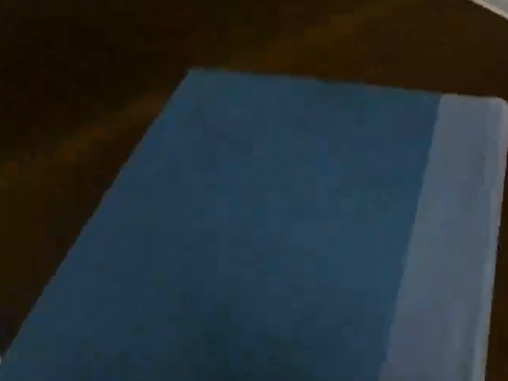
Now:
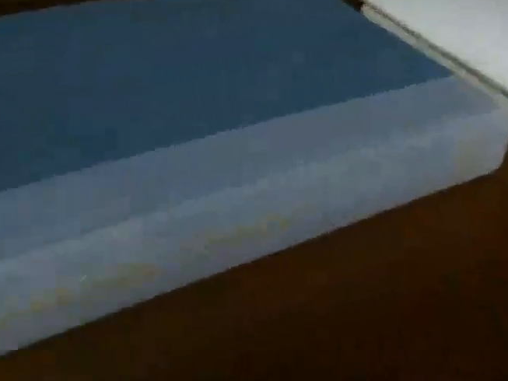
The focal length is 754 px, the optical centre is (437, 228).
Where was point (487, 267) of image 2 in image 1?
out of view
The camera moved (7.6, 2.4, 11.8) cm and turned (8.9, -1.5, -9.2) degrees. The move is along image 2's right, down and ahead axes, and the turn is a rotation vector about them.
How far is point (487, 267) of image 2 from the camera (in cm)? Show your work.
In image 1: out of view, so can't triangulate
Depth ≈ 25.9 cm
